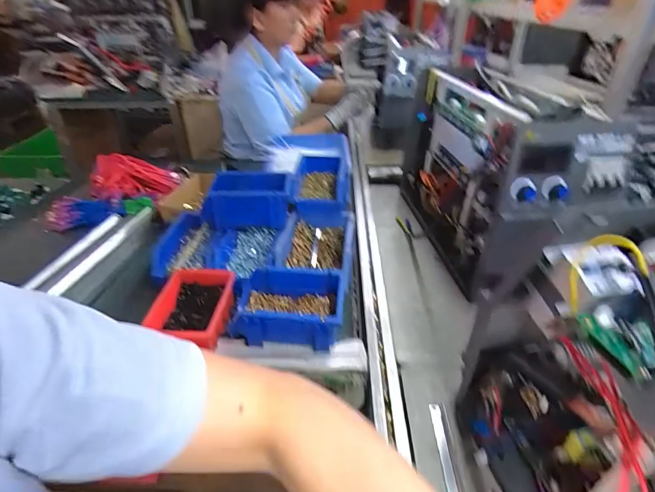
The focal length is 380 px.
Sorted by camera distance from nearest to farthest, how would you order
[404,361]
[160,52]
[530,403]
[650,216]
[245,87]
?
1. [650,216]
2. [530,403]
3. [404,361]
4. [245,87]
5. [160,52]

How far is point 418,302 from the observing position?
2.166ft

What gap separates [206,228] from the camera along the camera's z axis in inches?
27.00

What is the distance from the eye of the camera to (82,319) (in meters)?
0.208

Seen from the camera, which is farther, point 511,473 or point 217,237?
point 217,237

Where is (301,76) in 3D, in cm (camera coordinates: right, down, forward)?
(-10.2, -65.7, 146.3)

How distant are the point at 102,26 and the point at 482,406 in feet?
8.566

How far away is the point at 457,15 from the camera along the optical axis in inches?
93.50

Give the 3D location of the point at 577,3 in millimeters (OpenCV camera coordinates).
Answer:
(754, -730, 1150)

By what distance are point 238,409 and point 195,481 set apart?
62.6cm

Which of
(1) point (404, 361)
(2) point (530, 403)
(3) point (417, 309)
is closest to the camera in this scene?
(2) point (530, 403)

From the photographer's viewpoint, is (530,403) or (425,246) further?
(425,246)

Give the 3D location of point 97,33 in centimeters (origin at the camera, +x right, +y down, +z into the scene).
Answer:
(-133.8, -123.4, 217.5)

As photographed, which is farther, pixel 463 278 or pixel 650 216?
pixel 463 278

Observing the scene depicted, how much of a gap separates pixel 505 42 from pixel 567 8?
131.2cm

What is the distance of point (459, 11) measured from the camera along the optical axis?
235.5 cm

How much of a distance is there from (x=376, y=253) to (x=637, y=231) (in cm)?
49.1

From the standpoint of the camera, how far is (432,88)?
82.3cm

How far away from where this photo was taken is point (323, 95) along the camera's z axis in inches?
53.72

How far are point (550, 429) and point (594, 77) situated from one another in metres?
2.283

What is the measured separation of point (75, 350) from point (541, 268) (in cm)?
35.9

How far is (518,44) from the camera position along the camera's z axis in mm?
2104

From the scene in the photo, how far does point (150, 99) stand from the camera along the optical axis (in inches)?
72.93
